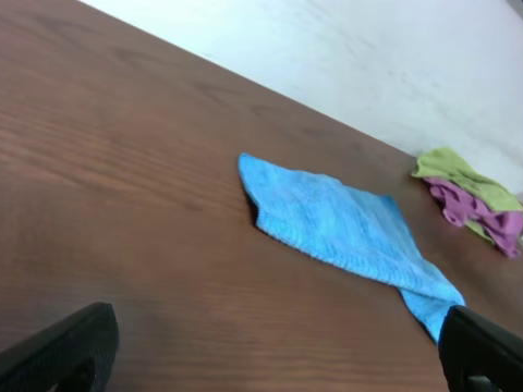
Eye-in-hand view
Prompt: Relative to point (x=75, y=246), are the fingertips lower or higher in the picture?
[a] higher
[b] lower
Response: [b]

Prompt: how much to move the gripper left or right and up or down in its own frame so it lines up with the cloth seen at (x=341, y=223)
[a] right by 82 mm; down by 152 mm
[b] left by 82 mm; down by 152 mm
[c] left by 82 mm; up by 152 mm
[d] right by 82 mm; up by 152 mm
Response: [a]

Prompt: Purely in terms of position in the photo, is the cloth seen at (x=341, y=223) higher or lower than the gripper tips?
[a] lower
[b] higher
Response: [b]

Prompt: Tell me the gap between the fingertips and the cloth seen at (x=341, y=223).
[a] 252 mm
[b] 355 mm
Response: [b]

